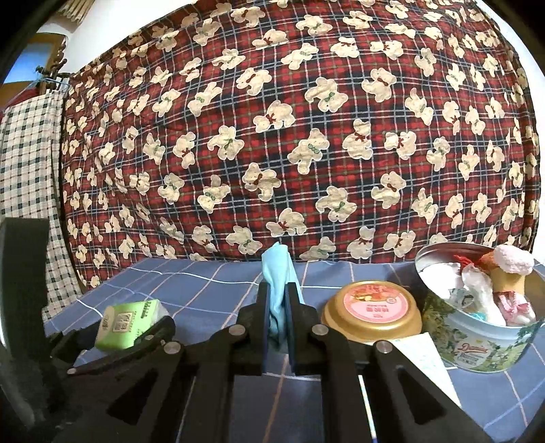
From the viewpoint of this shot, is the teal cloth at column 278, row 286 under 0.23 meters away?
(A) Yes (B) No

A

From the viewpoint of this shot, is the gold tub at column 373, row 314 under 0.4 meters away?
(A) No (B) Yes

B

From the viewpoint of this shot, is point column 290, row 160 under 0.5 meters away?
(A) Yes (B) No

A

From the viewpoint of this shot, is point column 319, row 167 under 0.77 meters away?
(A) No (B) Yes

B

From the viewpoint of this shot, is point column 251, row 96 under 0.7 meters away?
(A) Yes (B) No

A

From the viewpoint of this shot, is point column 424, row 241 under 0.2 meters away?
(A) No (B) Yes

A

